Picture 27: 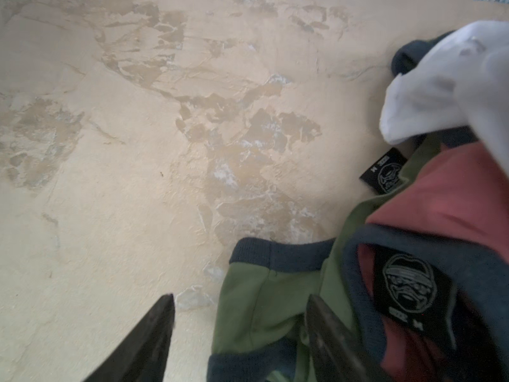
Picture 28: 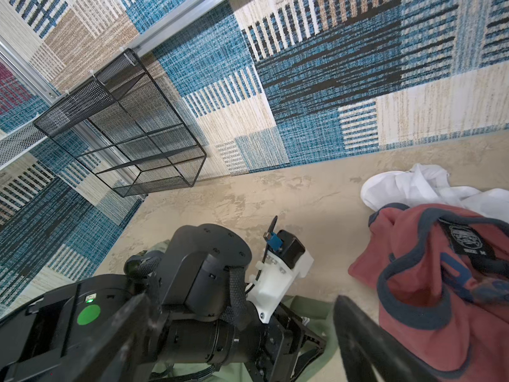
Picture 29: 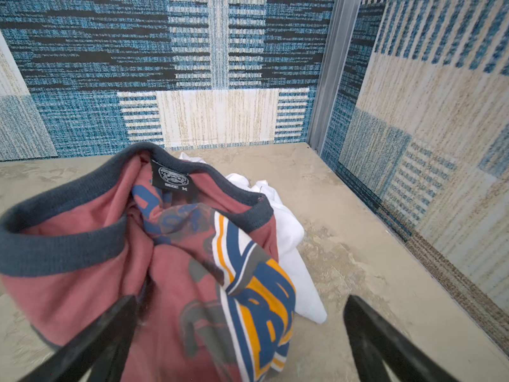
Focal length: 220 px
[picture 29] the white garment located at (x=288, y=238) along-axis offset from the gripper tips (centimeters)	11.4
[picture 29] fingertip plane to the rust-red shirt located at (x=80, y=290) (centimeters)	0.8
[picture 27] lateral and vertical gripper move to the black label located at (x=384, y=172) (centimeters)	11.4 to the right; 2.3 up
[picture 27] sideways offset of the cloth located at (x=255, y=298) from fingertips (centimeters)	1.0 to the right
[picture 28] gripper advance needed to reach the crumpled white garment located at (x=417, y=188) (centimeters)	23.6
